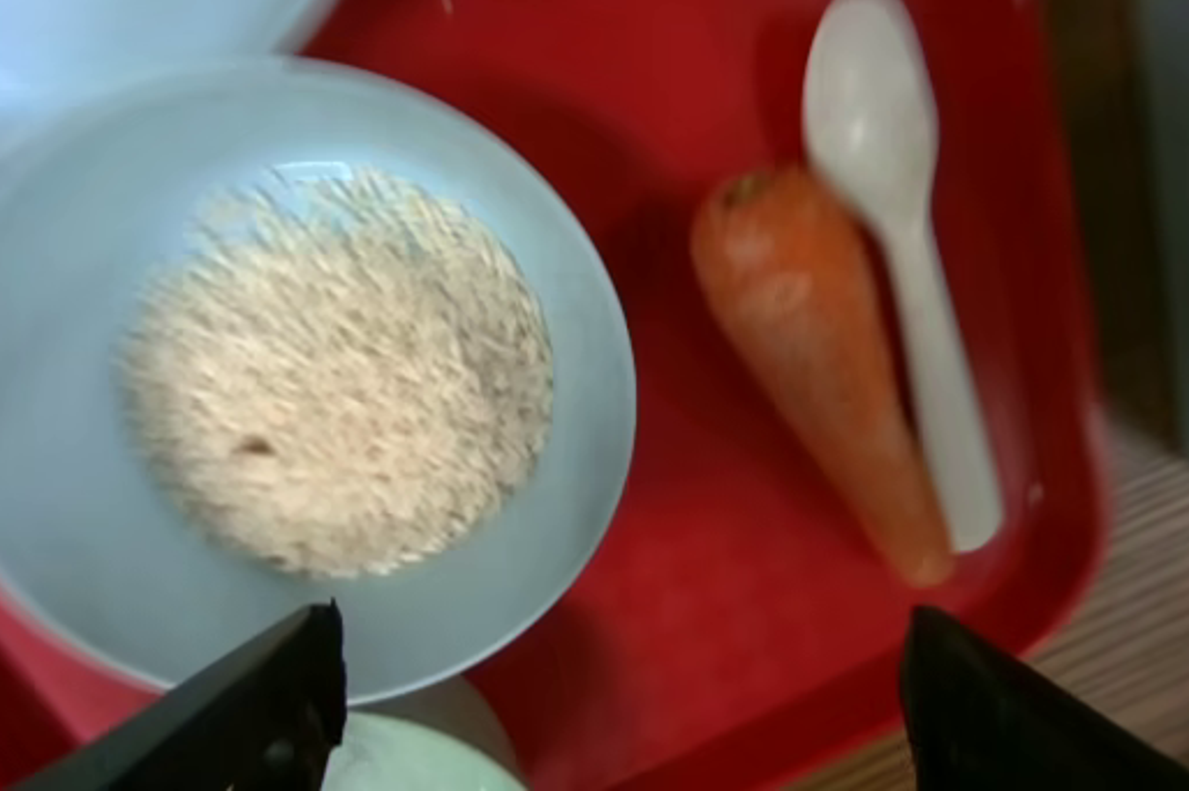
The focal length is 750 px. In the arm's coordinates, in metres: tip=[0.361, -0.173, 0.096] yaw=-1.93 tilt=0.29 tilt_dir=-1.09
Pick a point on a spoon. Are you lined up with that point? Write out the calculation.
Spoon: pixel (866, 98)
Where the gripper would land: (549, 423)
Gap right in the picture ≈ 0.076 m
Gap up in the picture ≈ 0.078 m
Picture right, in the arm's axes = (cos(yaw), sin(yaw)) = (cos(-1.93), sin(-1.93)) = (-0.352, -0.936)
Picture up, in the arm's axes = (-sin(yaw), cos(yaw)) = (0.936, -0.352)
Move = gap right × picture right + gap up × picture up = 0.076 × (-0.352, -0.936) + 0.078 × (0.936, -0.352) = (0.046, -0.099) m
Target = tip + move = (0.361, -0.173) + (0.046, -0.099) = (0.407, -0.272) m
Distance to move = √(0.046² + (-0.099)²) = 0.109 m
Lined up (within 0.02 m)? 0.109 ≥ 0.02, so no
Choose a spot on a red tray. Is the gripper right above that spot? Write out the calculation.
Red tray: pixel (702, 674)
Where the gripper would land: (549, 423)
Gap right in the picture ≈ 0.046 m
Gap up in the picture ≈ -0.085 m
Picture right, in the arm's axes = (cos(yaw), sin(yaw)) = (cos(-1.93), sin(-1.93)) = (-0.352, -0.936)
Picture up, in the arm's axes = (-sin(yaw), cos(yaw)) = (0.936, -0.352)
Move = gap right × picture right + gap up × picture up = 0.046 × (-0.352, -0.936) + (-0.085) × (0.936, -0.352) = (-0.096, -0.013) m
Target = tip + move = (0.361, -0.173) + (-0.096, -0.013) = (0.265, -0.186) m
Distance to move = √((-0.096)² + (-0.013)²) = 0.097 m
Lined up (within 0.02 m)? 0.097 ≥ 0.02, so no
